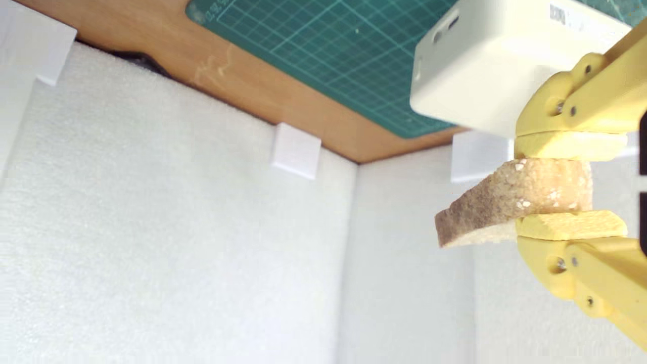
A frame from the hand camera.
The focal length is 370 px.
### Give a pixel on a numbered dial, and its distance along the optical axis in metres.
No numbered dial visible

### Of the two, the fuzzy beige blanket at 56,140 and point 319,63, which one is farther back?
No fuzzy beige blanket visible

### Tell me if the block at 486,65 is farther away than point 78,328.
No

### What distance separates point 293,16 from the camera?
0.323m

